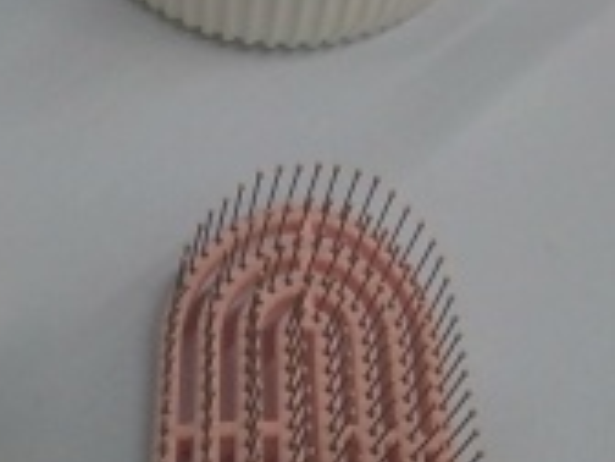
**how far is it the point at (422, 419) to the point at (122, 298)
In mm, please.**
83 mm

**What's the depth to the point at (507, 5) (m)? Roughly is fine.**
0.32 m

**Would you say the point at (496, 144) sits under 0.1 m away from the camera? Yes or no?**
No

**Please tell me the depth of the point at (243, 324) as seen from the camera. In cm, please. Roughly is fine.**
20 cm

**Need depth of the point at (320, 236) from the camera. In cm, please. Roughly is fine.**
21 cm

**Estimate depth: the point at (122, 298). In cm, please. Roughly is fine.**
21 cm

